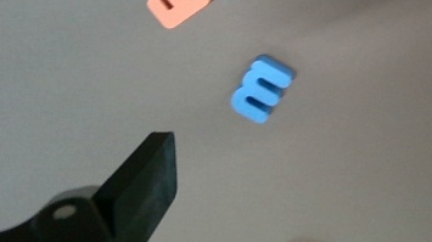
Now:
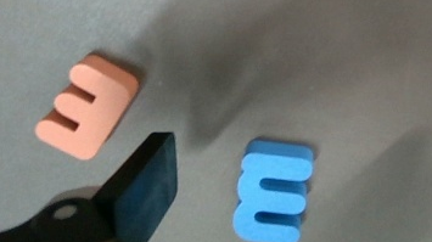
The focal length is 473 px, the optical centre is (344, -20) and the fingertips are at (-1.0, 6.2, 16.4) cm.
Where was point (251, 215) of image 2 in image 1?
[244, 96]
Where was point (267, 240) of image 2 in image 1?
[246, 114]
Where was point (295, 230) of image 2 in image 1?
[265, 115]
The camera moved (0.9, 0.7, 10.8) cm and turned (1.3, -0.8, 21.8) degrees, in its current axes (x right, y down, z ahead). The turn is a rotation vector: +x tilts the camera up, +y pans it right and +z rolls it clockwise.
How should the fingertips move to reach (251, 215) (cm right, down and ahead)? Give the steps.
Same point in image 1: (244, 96)
Lens distortion: small
Without the rotation = (244, 96) rotated by (-1.3, 0.8, -21.8) degrees = (302, 135)
Parallax in y = 135 − 215 = -80 px
Pixels from centre = 135 − (-20) = 155 px
Depth = (focal length × move down − pixels from centre × move ahead) ÷ parallax = (473 × 0.7 − 155 × 10.8) ÷ (-80) = (331.1 − 1674) ÷ (-80) = -1342.9 ÷ (-80) = 16.8 cm
Right of the camera = (x − centre x) × depth ÷ focal length = (251 − 344) × 16.8 ÷ 473 = -3.3 cm
Down from the camera = (y − centre y) × depth ÷ focal length = (215 − (-20)) × 16.8 ÷ 473 = 8.3 cm
Offset = (right, down, depth) − fingertips = (-3.3, 8.3, 16.8) − (-1.0, 6.2, 16.4) = (-2.3, 2.1, 0.4) cm
Would closing now pinch that exact spot? no
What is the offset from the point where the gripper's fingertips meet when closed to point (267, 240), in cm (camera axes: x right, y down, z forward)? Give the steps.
Same point in image 1: (246, 114)
Lens distortion: small
Without the rotation = (246, 114) rotated by (-1.3, 0.8, -21.8) degrees = (311, 151)
Parallax in y = 151 − 240 = -89 px
Pixels from centre = 151 − (-20) = 171 px
Depth = (focal length × move down − pixels from centre × move ahead) ÷ parallax = (473 × 0.7 − 171 × 10.8) ÷ (-89) = (331.1 − 1846.8) ÷ (-89) = -1515.7 ÷ (-89) = 17.0 cm
Right of the camera = (x − centre x) × depth ÷ focal length = (267 − 344) × 17.0 ÷ 473 = -2.8 cm
Down from the camera = (y − centre y) × depth ÷ focal length = (240 − (-20)) × 17.0 ÷ 473 = 9.3 cm
Offset = (right, down, depth) − fingertips = (-2.8, 9.3, 17.0) − (-1.0, 6.2, 16.4) = (-1.8, 3.1, 0.6) cm
Would closing now pinch that exact spot? no
